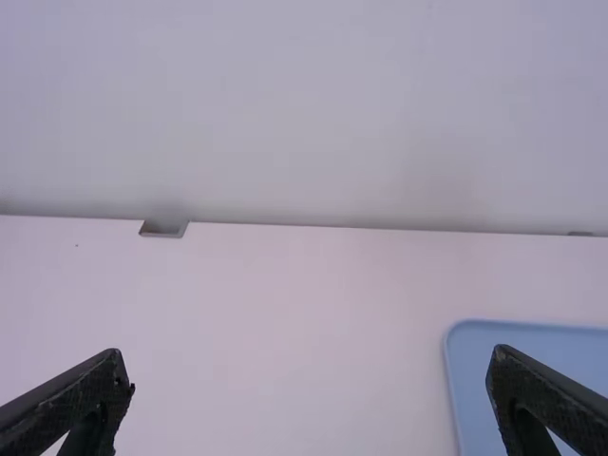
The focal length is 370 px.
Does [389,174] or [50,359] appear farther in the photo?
[389,174]

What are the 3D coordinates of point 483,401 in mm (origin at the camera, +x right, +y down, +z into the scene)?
(168, 160, 349)

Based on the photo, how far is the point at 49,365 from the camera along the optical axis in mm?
389

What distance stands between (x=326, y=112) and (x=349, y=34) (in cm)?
8.6

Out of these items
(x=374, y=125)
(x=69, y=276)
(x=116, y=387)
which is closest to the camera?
(x=116, y=387)

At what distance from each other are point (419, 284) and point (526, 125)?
0.217m

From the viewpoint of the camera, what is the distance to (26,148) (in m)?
0.494

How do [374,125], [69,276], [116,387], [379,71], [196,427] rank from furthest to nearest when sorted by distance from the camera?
[69,276], [374,125], [379,71], [196,427], [116,387]

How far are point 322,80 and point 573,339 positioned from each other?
0.383 m

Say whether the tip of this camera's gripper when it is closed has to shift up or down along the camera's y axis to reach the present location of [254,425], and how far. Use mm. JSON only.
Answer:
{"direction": "down", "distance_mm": 144}

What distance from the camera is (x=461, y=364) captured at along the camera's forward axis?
0.374 meters

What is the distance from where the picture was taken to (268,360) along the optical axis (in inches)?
15.24

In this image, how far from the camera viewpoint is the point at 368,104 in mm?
414

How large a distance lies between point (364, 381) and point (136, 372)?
0.233m

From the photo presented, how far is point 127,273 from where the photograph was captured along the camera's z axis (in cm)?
46.9

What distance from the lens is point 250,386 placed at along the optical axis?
0.369m

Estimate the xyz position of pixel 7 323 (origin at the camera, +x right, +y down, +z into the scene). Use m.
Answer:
(-0.343, 0.105, 0.425)

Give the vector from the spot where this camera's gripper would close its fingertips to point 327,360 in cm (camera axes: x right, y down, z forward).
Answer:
(2.2, 9.8, 29.0)

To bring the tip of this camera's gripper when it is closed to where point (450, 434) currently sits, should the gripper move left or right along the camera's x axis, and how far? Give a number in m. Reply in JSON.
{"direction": "right", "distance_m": 0.131}

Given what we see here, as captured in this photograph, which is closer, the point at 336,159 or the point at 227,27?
the point at 227,27

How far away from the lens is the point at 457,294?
43.6 cm

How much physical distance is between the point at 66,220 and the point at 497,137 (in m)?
0.590

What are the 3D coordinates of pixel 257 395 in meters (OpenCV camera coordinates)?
(-0.046, 0.160, 0.363)

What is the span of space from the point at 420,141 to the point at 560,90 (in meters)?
0.147

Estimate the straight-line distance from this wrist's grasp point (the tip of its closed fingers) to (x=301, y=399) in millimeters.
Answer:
293

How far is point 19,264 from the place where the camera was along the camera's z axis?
0.484m
